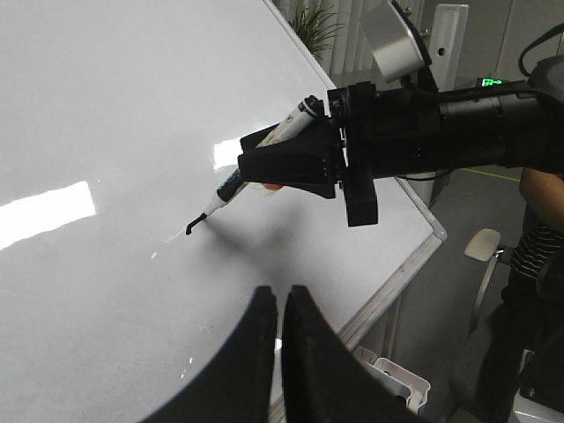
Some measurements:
### Estimate the camera's range to the surface at (308, 396). A rough figure will do.
7 cm

### Estimate the camera's range to the surface at (338, 156). A rough figure will do.
31 cm

### Estimate the camera's range to the surface at (448, 84). A rough figure will do.
55 cm

### Estimate the camera's range to the surface at (86, 277). A rough figure will do.
27 cm

### Estimate the camera's range to the surface at (120, 309). A rough figure will do.
28 cm

### Estimate the camera's range to the surface at (272, 24). A rough figure will do.
58 cm

### Please compute the straight-line distance between the surface at (338, 156) and the surface at (120, 309). A rough figure will do.
18 cm

### The surface at (148, 337) — depth? A rough figure will do.
28 cm

